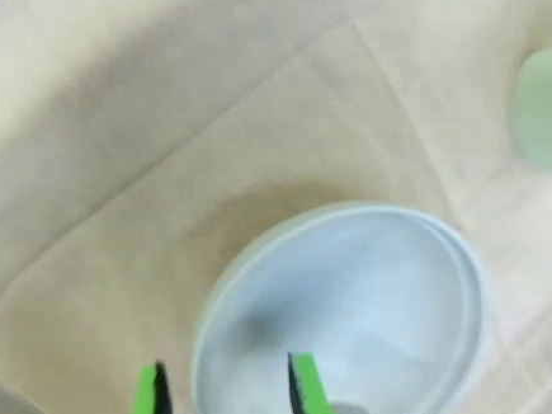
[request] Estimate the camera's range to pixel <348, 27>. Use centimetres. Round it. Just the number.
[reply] 17
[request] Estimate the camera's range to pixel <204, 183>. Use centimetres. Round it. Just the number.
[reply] 17
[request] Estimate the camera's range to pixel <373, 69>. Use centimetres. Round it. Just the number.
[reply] 18
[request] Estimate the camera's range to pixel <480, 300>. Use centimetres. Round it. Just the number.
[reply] 16
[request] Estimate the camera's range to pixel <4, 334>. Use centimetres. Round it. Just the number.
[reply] 14
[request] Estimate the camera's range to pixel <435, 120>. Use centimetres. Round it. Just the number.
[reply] 20
